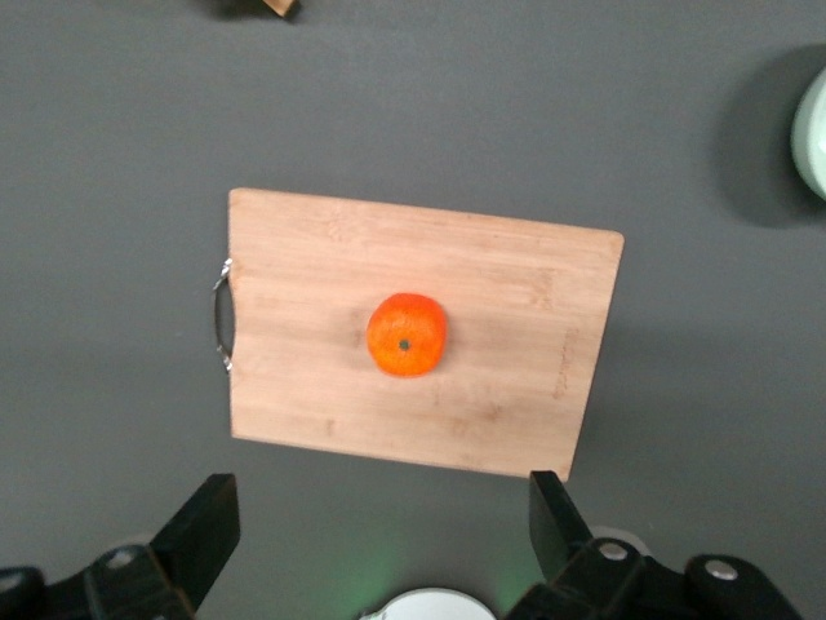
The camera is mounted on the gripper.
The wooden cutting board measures 324 mm across.
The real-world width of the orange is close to 62 mm.
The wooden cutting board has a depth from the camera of 424 mm.
